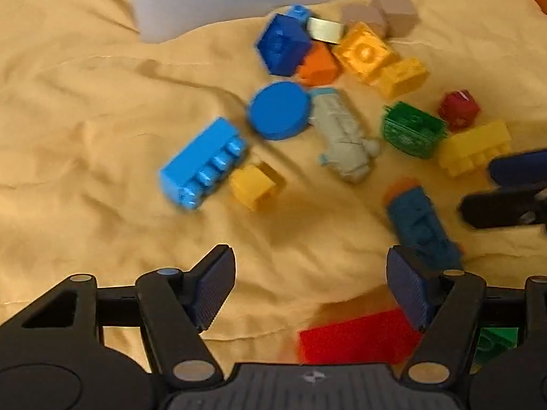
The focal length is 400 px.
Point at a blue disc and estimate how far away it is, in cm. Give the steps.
Position in the image: (278, 110)
Edge pixels: (254, 129), (307, 92)
Apparent span = √((307 − 254)² + (129 − 92)²) = 65 px
Real span ≈ 3.8 cm
Distance = focal length × real span / apparent span = 400 × 3.8 / 65 = 23.4 cm
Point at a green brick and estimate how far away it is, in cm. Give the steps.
Position in the image: (411, 129)
Edge pixels: (381, 118), (439, 143)
Apparent span = √((439 − 381)² + (143 − 118)²) = 63 px
Real span ≈ 3.8 cm
Distance = focal length × real span / apparent span = 400 × 3.8 / 63 = 24.1 cm
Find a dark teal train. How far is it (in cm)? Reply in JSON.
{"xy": [422, 222], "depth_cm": 19.7}
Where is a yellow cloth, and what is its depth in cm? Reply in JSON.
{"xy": [43, 105], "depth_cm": 21.8}
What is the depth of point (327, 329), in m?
0.163
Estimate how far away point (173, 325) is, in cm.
7.4
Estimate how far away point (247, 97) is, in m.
0.245
